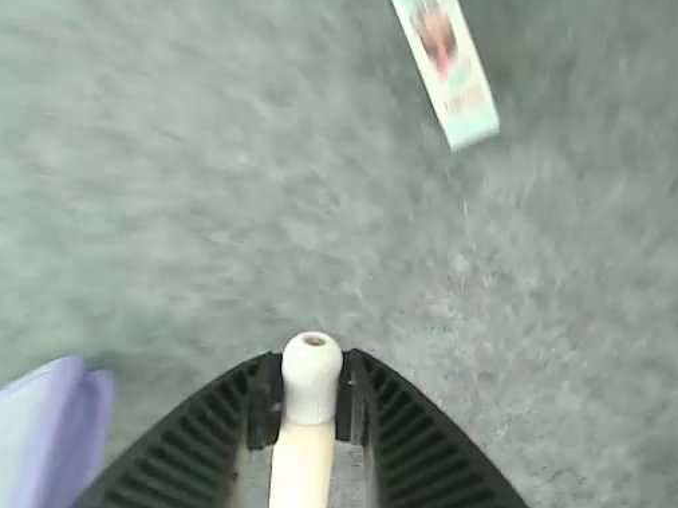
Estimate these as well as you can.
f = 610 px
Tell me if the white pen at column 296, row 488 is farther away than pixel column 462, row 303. No.
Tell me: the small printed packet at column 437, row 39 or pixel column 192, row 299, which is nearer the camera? The small printed packet at column 437, row 39.
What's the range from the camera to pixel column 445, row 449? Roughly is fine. About 10 cm.
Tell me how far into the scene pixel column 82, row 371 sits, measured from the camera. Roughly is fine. About 25 cm.
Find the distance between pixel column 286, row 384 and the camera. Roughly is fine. About 13 cm.
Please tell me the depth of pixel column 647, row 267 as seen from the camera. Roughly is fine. About 21 cm.
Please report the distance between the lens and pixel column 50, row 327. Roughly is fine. About 24 cm.
